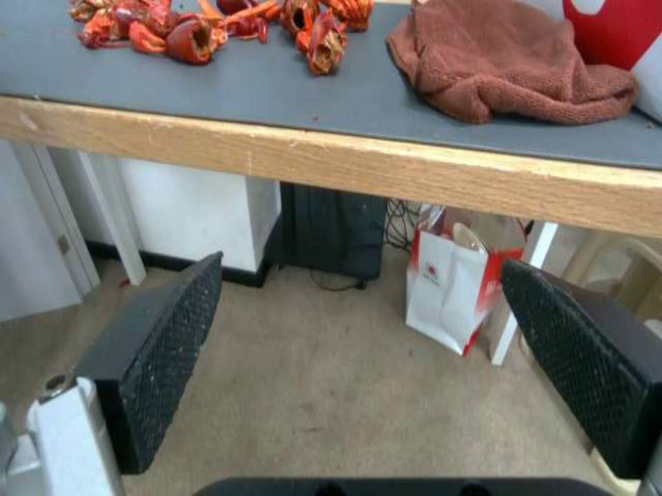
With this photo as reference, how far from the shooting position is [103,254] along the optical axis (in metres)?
1.36

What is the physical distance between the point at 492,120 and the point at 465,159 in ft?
0.15

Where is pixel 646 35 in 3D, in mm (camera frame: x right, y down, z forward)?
(204, -104, 216)

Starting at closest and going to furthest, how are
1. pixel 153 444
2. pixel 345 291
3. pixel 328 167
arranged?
pixel 153 444 < pixel 328 167 < pixel 345 291

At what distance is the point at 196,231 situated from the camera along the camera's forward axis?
3.969 feet

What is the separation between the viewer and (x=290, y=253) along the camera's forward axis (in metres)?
1.31

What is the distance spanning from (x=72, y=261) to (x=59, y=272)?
4.4cm

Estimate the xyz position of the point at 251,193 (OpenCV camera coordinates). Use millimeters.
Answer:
(-271, -147, 1150)

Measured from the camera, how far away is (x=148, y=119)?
21.0cm

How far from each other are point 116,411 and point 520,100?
224mm

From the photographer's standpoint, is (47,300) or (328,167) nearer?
(328,167)

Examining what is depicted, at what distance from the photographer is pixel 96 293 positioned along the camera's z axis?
1245 millimetres

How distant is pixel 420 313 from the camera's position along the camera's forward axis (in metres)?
1.12

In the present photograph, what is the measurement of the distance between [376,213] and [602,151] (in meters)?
1.20

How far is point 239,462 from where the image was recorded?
2.957ft

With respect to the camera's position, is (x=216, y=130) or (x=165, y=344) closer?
(x=165, y=344)

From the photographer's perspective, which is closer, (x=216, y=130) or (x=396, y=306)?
(x=216, y=130)

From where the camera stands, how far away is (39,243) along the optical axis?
3.558ft

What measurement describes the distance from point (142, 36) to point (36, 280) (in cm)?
120.1

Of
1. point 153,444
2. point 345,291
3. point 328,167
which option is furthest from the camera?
point 345,291

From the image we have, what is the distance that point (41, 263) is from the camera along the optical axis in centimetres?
111.7

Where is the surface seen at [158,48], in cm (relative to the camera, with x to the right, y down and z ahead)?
(-15.0, -13.2, 29.1)

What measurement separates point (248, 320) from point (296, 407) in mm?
318
